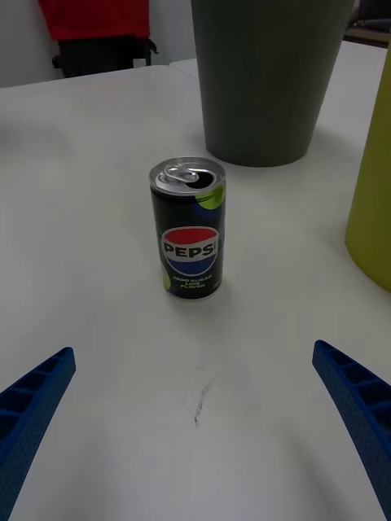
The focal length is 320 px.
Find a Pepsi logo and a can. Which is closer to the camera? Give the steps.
Pepsi logo: pixel (186, 250), depth ≈ 23.1 cm
Can: pixel (189, 205), depth ≈ 20.7 cm
Compare the depths: 20.7 < 23.1
Closer: can
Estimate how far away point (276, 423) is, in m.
0.20
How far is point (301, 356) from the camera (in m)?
0.23
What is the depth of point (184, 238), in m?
0.22
